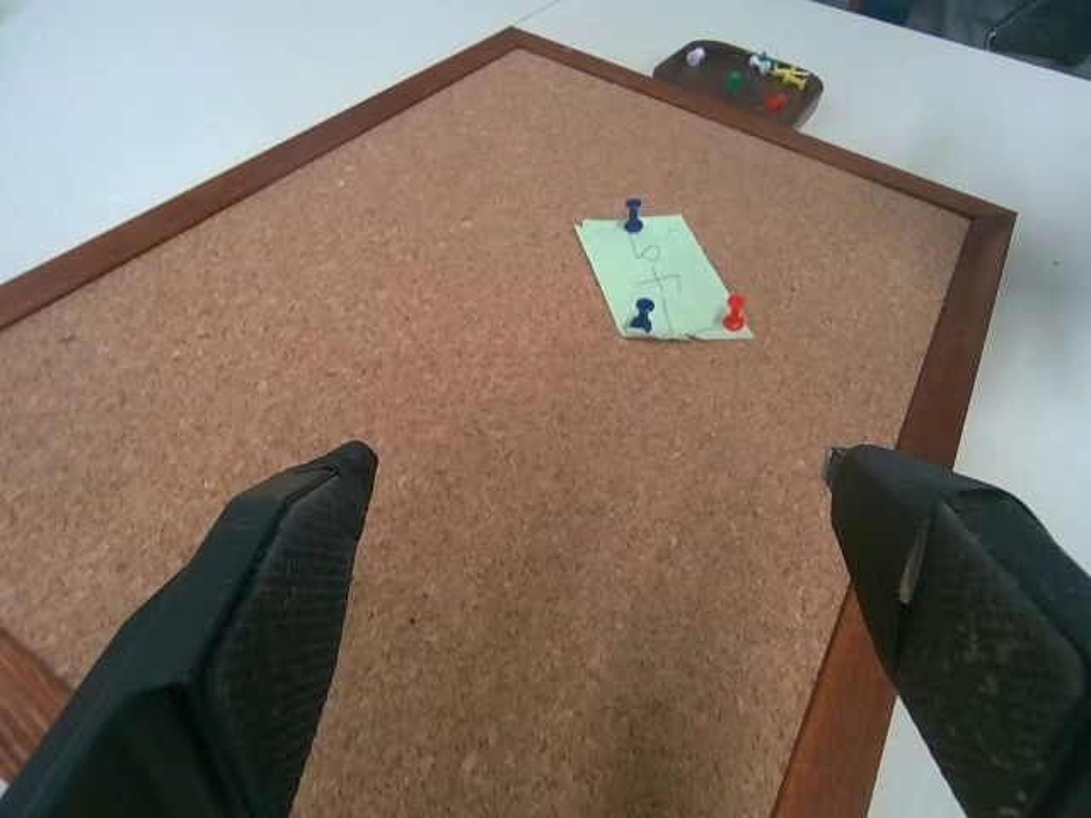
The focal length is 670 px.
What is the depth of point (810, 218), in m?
0.301
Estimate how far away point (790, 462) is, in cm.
20.8
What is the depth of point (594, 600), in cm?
17.3
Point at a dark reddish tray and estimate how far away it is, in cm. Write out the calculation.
Pixel: (706, 77)
Endpoints: (671, 55), (815, 103)
Size in the image = √((815 - 671)² + (103 - 55)²) = 152 px
Physical size ≈ 9.2 cm
Distance from the camera = focal length × physical size / size in the image = 670 × 9.2 / 152 = 40.6 cm
